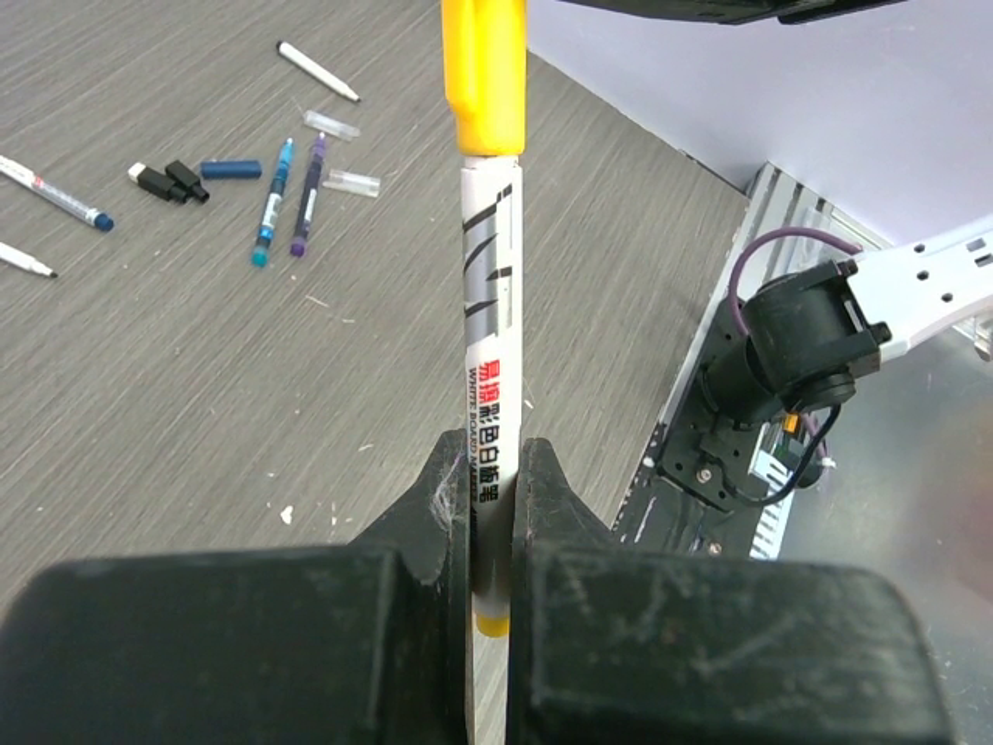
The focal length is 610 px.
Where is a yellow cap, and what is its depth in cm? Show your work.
Position in the image: (484, 31)
Edges: (446, 78), (525, 78)
Span in the image = 525 − 446 = 79 px
Physical span ≈ 1.2 cm
Depth = focal length × physical span ÷ span in the image = 610 × 1.2 ÷ 79 = 9.3 cm
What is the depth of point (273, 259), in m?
0.439
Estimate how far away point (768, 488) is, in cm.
49.0
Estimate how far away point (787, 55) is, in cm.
57.8
